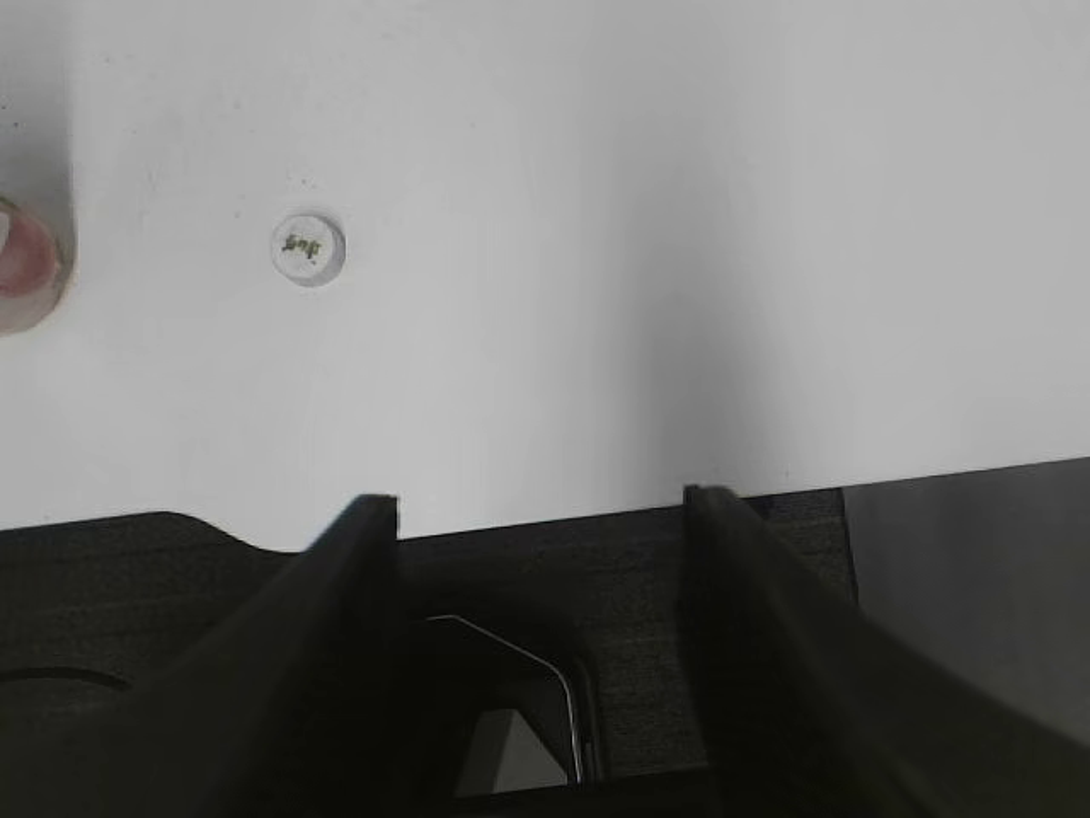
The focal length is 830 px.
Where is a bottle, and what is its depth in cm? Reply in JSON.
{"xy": [31, 282], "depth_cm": 34.7}
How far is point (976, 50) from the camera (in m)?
0.354
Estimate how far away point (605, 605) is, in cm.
103.9
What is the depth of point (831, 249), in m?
0.348
